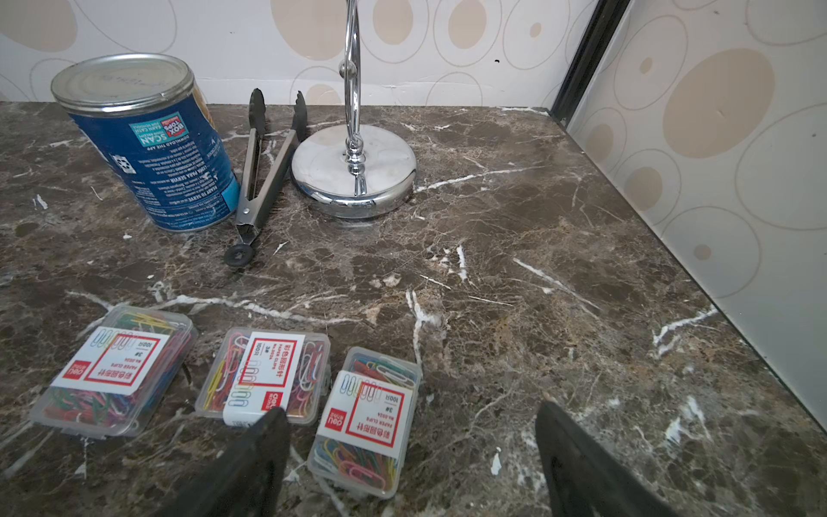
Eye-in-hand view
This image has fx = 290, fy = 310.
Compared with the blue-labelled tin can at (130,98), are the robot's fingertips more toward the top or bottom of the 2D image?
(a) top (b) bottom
b
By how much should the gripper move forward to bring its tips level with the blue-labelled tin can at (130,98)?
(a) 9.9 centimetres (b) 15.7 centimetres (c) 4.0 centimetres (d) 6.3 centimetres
b
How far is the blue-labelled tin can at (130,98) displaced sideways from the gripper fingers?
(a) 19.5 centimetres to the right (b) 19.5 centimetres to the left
b
